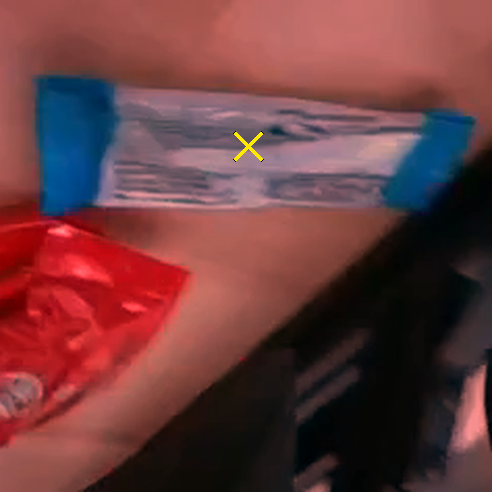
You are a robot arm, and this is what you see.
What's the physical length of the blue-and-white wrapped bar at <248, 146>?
Estimated 10.3cm.

